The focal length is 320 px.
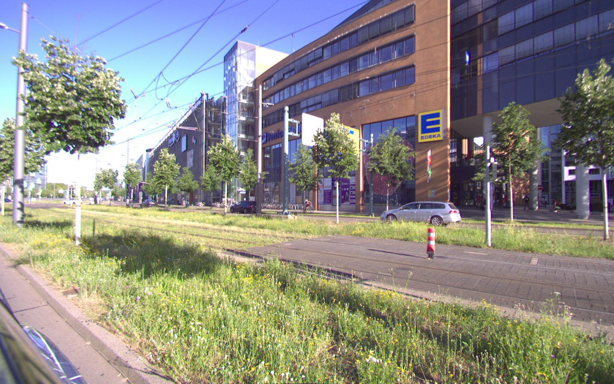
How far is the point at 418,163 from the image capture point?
3352 centimetres

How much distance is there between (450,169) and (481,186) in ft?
19.2

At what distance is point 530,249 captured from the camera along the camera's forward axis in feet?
33.5

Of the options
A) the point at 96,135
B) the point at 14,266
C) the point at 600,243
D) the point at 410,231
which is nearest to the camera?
the point at 14,266

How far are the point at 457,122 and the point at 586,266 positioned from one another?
30672 millimetres

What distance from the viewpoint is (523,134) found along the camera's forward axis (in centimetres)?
2215

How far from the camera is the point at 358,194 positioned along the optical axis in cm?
3866

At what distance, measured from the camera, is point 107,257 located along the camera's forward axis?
7.81 metres

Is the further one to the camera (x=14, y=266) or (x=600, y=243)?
(x=600, y=243)

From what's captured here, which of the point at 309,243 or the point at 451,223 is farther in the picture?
the point at 451,223

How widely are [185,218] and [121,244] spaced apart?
52.7 ft

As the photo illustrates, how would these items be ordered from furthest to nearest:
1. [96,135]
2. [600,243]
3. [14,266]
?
[600,243] > [96,135] > [14,266]

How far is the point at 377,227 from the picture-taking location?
15551 mm

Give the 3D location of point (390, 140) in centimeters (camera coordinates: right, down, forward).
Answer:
(795, -439, 2864)

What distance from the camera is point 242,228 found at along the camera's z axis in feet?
61.1

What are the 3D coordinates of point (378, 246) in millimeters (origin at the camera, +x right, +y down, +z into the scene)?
(2649, 1902, 11137)

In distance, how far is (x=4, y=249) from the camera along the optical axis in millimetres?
8728

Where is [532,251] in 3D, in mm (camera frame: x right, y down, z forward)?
(7250, 1856, 10027)

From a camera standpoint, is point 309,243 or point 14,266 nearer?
point 14,266

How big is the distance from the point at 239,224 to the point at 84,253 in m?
11.6

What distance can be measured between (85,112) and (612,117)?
1667cm

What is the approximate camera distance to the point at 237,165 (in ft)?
85.3

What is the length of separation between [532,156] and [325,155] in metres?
15.4
